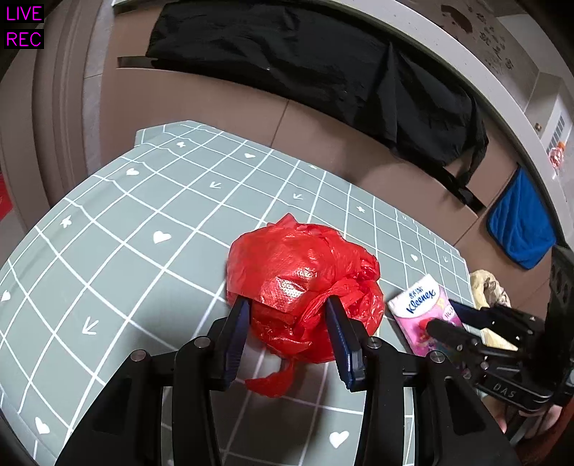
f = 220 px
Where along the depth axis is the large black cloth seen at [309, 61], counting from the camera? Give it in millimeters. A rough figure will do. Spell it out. Two hundred thirty-seven millimetres
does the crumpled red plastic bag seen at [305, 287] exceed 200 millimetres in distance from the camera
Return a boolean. False
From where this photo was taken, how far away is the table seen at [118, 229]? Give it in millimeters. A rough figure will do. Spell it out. One hundred fifty millimetres
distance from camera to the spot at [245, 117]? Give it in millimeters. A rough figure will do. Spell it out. Three hundred thirty-two millimetres
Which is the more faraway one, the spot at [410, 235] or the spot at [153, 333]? The spot at [410, 235]
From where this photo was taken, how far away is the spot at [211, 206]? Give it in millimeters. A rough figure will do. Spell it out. Two hundred twelve millimetres
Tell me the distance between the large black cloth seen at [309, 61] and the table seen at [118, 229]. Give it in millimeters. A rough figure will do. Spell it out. Three hundred eighteen millimetres
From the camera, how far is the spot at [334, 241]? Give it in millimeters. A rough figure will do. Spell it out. One hundred thirty-five millimetres
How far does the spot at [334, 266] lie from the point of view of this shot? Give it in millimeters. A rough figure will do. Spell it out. One hundred twenty-six millimetres
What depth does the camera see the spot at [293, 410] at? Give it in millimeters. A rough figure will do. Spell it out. One hundred twelve millimetres
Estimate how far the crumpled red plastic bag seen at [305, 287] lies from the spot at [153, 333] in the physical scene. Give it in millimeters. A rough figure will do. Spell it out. One hundred two millimetres
